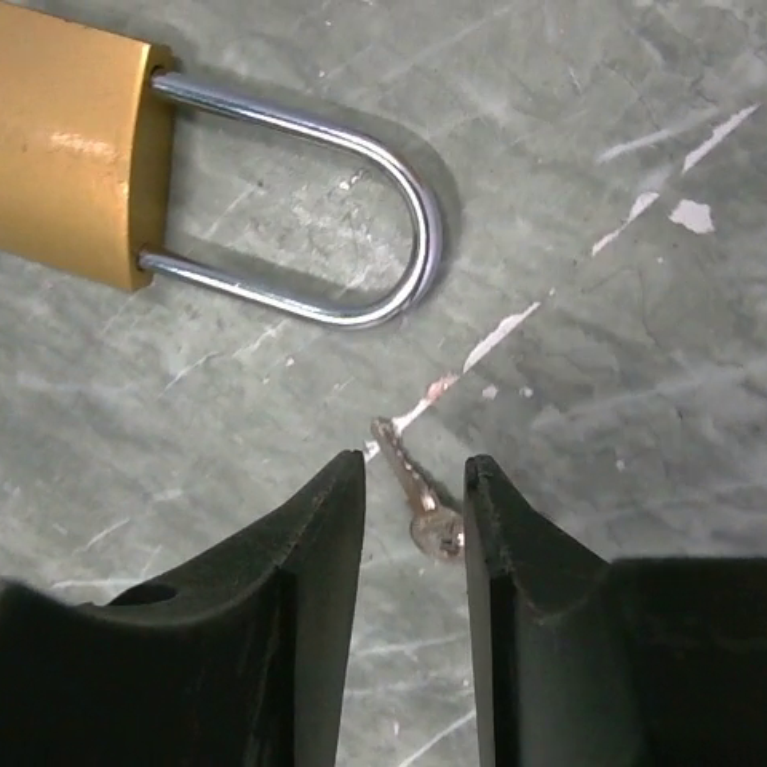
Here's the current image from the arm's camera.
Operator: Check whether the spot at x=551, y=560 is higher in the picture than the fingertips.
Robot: no
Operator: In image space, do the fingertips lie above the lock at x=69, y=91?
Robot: no
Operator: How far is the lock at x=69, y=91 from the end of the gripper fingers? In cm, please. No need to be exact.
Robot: approx. 11 cm
